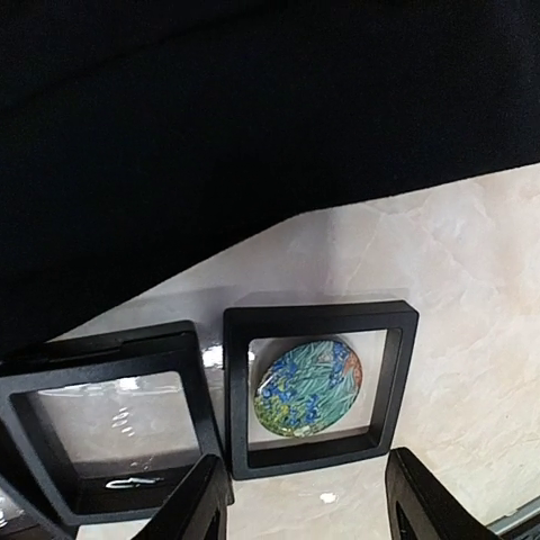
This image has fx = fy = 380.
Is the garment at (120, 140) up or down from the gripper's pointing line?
Up
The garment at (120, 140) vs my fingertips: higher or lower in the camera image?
Higher
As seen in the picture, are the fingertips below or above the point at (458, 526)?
Above
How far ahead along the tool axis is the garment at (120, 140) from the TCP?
Around 3.3 cm
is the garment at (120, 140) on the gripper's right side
Nope
